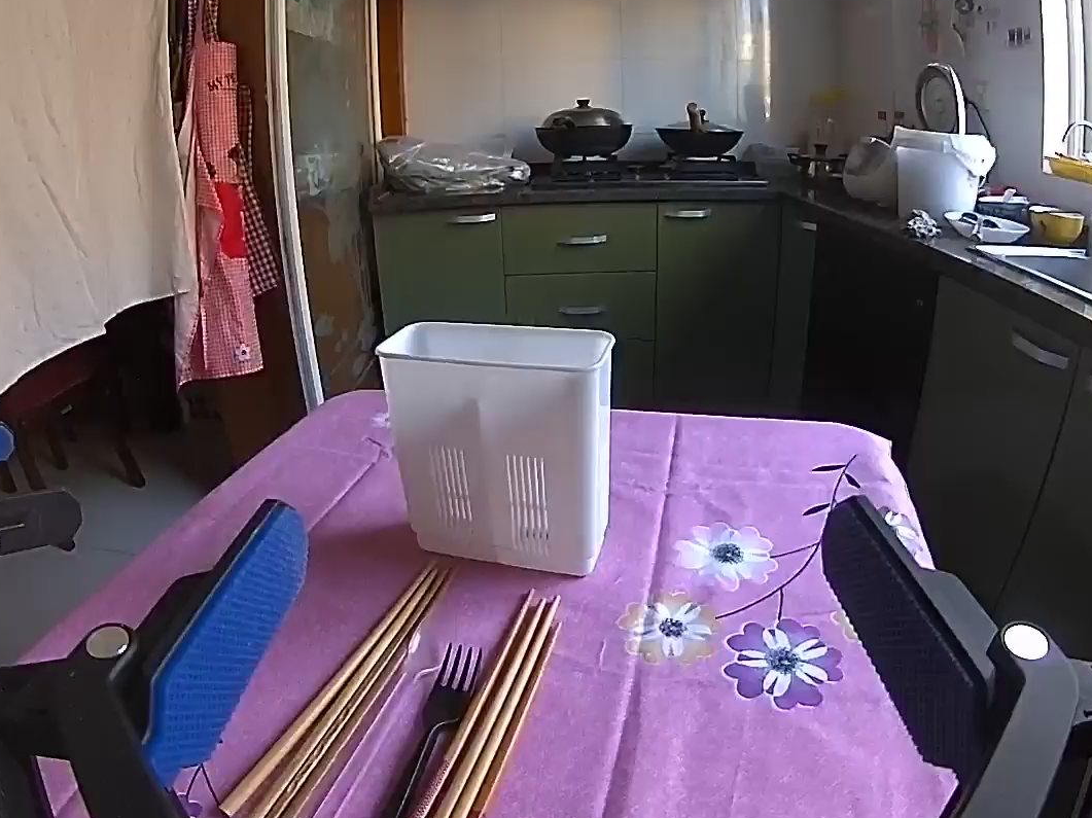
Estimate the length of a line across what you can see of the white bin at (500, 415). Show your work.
Physical span ≈ 16.3 cm
Edges: (488, 560), (495, 325)
Span in the image = sqrt((495 - 488)^2 + (560 - 325)^2) = 235 px
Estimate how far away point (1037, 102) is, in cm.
122.8
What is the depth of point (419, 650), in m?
0.348
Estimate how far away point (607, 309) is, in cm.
199.8
